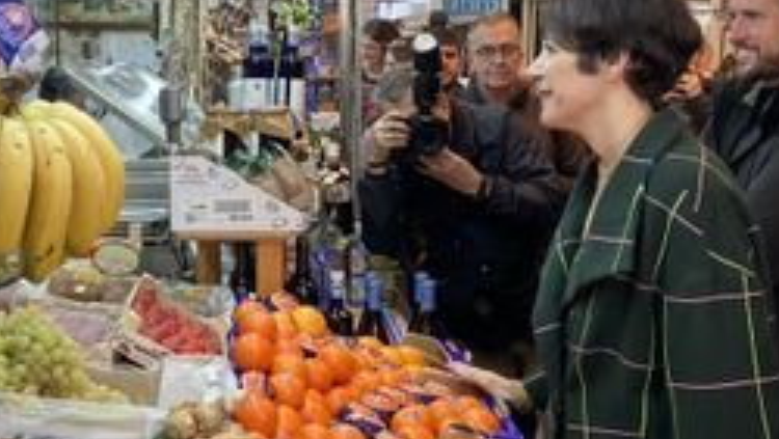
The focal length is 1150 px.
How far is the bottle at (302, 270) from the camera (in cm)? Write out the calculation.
Edge pixels: (303, 236), (303, 301)
True size ≈ 23.2 cm
Size in pixels = 301 − 236 = 65 px
Depth = focal length × true size / size in pixels = 1150 × 23.2 / 65 = 410.5 cm
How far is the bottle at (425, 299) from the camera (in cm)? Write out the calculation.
Edge pixels: (423, 269), (427, 335)
True size ≈ 21.6 cm
Size in pixels = √((427 − 423)² + (335 − 269)²) = 66 px
Depth = focal length × true size / size in pixels = 1150 × 21.6 / 66 = 376.4 cm
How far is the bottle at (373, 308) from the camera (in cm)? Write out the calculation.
Edge pixels: (368, 269), (373, 335)
True size ≈ 19.9 cm
Size in pixels = √((373 − 368)² + (335 − 269)²) = 66 px
Depth = focal length × true size / size in pixels = 1150 × 19.9 / 66 = 346.7 cm
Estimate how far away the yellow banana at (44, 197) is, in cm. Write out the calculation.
Edge pixels: (46, 117), (43, 278)
True size ≈ 29.4 cm
Size in pixels = √((46 − 43)² + (278 − 117)²) = 161 px
Depth = focal length × true size / size in pixels = 1150 × 29.4 / 161 = 210.0 cm
